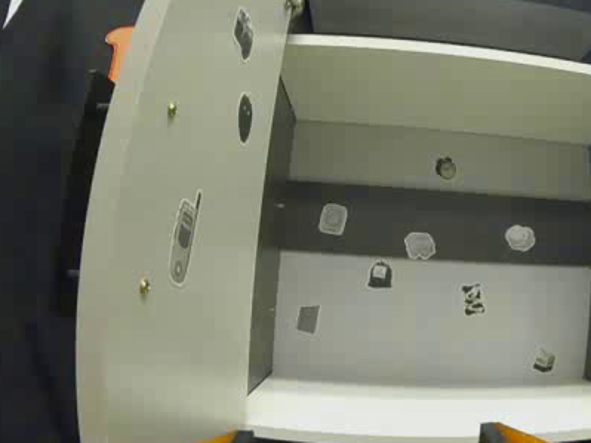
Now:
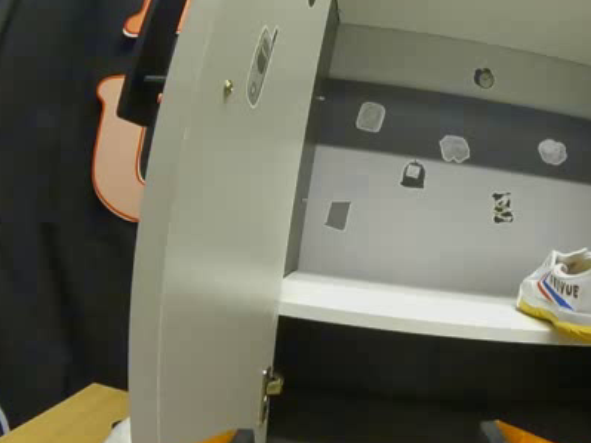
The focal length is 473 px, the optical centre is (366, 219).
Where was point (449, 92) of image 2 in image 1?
[411, 186]
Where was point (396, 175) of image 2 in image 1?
[363, 276]
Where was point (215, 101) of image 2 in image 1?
[135, 306]
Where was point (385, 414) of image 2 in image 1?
out of view
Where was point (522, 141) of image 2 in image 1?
[488, 230]
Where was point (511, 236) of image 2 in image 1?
[483, 326]
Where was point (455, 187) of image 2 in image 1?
[423, 283]
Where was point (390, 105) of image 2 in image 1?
[351, 205]
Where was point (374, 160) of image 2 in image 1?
[339, 263]
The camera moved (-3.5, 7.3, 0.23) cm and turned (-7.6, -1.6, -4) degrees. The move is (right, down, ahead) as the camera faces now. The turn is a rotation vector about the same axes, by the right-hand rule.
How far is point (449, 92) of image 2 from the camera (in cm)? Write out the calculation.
In image 1: (411, 186)
Lens distortion: too large to triangulate
Depth ≈ 69.4 cm
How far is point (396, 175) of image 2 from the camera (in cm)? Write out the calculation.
In image 1: (363, 276)
Lens distortion: too large to triangulate
Depth ≈ 70.2 cm
